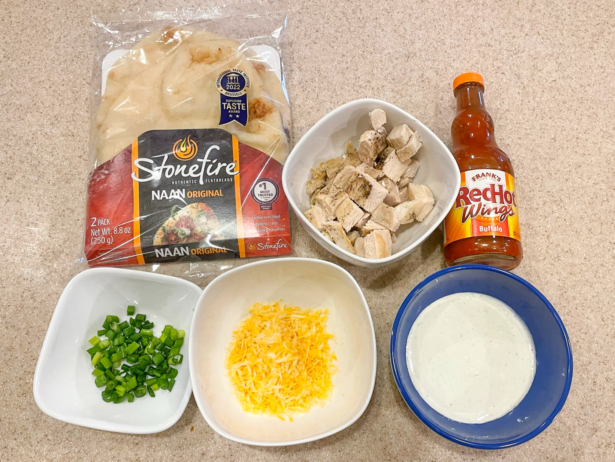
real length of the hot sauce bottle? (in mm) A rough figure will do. I make the hot sauce bottle about 167 millimeters.
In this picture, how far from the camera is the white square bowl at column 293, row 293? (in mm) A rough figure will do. Maybe 462 millimeters.
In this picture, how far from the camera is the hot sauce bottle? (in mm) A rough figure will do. About 419 millimeters from the camera.
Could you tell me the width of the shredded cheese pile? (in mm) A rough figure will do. It measures about 94 millimeters.
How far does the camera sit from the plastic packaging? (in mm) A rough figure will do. Its depth is about 472 millimeters.
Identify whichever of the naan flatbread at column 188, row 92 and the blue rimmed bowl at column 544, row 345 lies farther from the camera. That's the naan flatbread.
